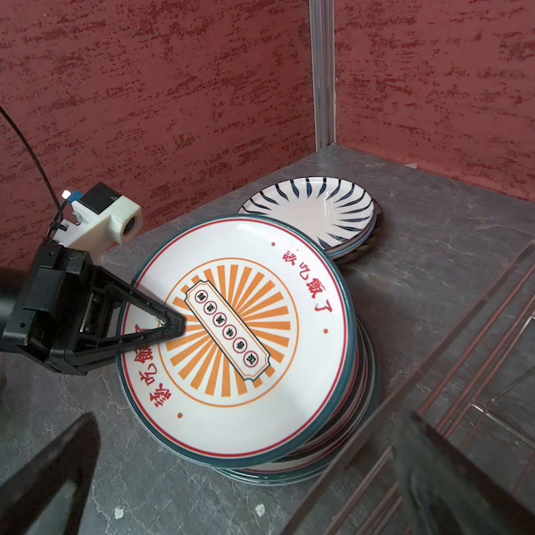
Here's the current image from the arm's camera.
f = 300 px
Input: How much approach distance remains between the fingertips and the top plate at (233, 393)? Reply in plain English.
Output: The along-axis distance from the fingertips to the top plate at (233, 393) works out to 9.1 centimetres.
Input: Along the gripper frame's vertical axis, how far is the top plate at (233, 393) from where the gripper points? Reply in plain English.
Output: The up/down offset of the top plate at (233, 393) from the tool axis, in the gripper frame, is 8.9 centimetres down.
